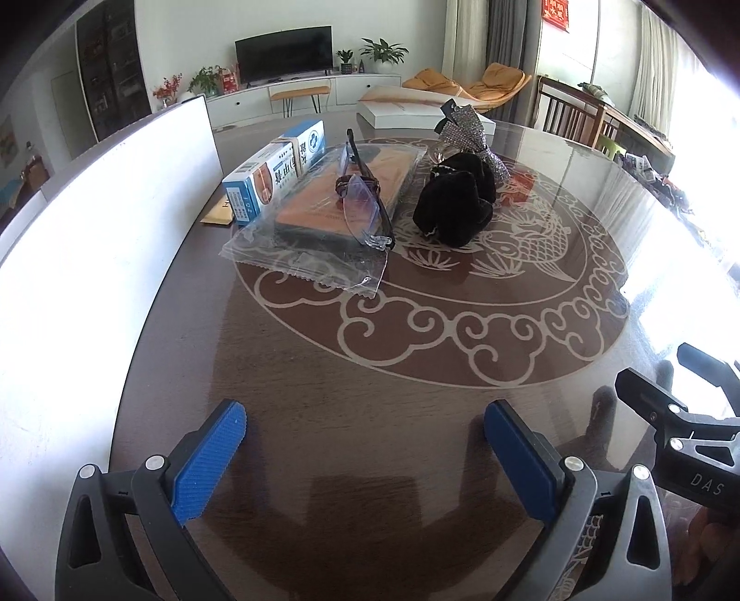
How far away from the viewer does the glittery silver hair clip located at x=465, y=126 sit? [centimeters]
roughly 18.8 cm

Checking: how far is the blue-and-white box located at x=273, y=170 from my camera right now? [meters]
roughly 0.192 m

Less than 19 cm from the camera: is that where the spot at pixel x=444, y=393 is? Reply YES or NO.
YES

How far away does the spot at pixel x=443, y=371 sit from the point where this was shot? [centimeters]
roughly 13.0 cm

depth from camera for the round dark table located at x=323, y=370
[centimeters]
roughly 13.0 cm

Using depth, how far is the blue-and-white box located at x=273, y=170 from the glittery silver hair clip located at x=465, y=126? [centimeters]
roughly 16.2 cm

